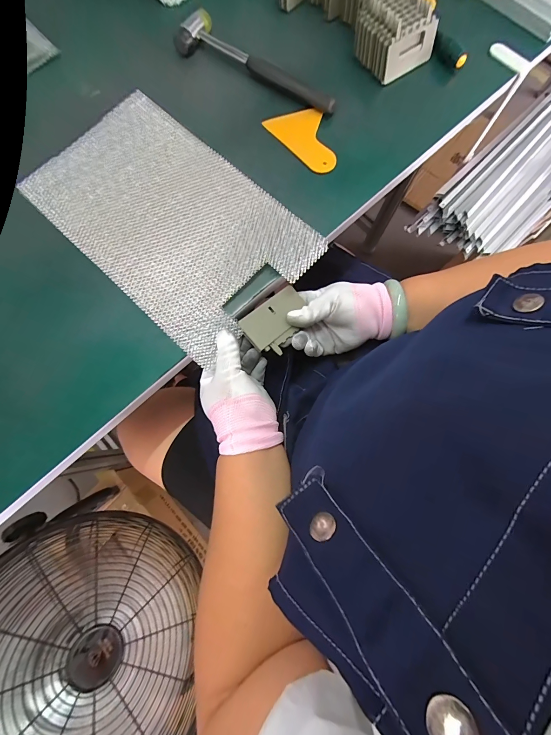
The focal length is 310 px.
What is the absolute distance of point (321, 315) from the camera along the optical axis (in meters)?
0.348

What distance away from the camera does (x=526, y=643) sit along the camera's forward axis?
10.6 centimetres

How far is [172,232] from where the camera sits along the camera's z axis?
370 millimetres

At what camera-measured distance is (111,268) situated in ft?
1.175

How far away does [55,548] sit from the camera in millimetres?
605

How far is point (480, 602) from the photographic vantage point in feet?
0.389

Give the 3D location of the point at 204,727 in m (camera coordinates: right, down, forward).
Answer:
(-0.048, 0.244, 0.210)

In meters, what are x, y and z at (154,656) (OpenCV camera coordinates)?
(-0.212, 0.505, 0.543)

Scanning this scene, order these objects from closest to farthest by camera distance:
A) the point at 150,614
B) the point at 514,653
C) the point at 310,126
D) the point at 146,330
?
the point at 514,653
the point at 146,330
the point at 310,126
the point at 150,614

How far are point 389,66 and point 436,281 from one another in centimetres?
30.6

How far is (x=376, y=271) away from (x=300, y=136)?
0.693 feet

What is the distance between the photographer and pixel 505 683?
0.334ft

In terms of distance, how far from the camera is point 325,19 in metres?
0.452

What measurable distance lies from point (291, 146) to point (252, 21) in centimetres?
22.8

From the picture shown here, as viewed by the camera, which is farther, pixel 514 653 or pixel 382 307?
pixel 382 307

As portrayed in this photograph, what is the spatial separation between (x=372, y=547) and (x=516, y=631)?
0.177ft

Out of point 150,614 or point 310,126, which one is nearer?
point 310,126

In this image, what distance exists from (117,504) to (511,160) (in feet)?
3.783

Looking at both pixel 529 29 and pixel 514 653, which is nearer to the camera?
pixel 514 653

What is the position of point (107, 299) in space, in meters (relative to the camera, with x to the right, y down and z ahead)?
(-0.190, -0.077, 0.350)

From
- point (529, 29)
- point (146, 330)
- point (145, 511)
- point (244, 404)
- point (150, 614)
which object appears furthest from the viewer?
point (145, 511)

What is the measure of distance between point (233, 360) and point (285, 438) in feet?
0.322

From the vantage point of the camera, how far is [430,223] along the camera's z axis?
571mm
